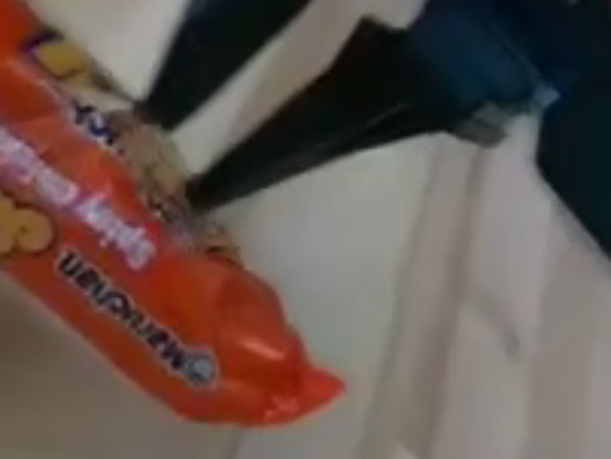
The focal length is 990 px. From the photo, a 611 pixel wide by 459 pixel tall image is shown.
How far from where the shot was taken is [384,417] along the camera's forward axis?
29.4 centimetres

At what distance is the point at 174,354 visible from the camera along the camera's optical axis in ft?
0.590

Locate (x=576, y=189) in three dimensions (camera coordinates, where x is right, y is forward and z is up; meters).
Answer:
(0.049, 0.203, 0.006)

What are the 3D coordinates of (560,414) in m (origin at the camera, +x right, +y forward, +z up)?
(0.083, 0.352, -0.063)

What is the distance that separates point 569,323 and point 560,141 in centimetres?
19.6

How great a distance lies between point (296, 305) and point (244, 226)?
2.8 cm

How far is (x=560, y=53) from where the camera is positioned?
0.747 ft

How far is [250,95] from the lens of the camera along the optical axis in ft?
1.128

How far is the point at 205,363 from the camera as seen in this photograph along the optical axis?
7.11 inches

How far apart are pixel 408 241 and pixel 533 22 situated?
13.2 cm

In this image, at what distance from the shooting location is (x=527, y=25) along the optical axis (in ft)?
0.754

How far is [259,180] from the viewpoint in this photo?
0.251m

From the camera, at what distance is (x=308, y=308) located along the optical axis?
30.0 cm

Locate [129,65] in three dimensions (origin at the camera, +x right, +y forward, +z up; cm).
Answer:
(-5.5, 31.1, 5.1)

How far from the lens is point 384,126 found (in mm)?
242

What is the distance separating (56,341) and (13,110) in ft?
0.251
